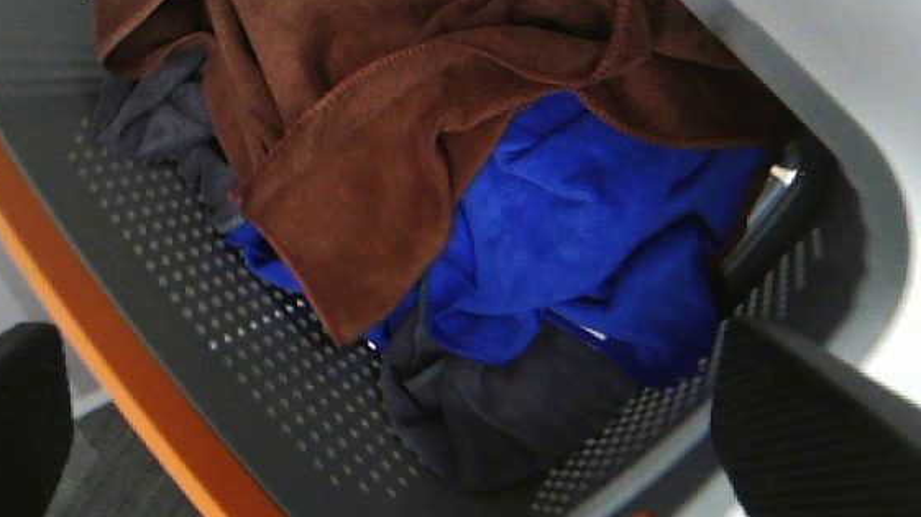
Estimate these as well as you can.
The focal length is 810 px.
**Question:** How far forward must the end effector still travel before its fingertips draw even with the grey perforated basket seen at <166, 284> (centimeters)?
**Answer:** 24.6 cm

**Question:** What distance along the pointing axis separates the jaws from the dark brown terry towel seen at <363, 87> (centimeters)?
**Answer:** 20.6 cm

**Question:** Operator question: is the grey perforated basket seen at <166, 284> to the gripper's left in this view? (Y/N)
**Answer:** Y

